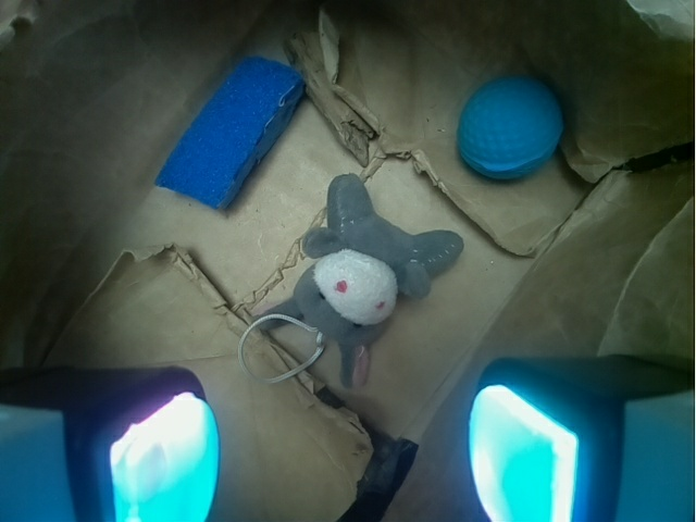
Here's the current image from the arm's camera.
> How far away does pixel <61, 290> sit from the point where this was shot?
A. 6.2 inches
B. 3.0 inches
A
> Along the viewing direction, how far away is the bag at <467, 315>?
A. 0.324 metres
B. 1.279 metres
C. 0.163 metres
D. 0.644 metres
C
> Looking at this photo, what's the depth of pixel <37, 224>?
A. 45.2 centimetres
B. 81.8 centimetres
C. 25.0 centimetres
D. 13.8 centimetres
D
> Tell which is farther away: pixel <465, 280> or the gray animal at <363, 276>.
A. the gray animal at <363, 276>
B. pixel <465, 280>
B
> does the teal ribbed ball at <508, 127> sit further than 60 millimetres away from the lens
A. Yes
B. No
A
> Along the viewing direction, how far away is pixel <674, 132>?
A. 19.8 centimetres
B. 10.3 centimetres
B
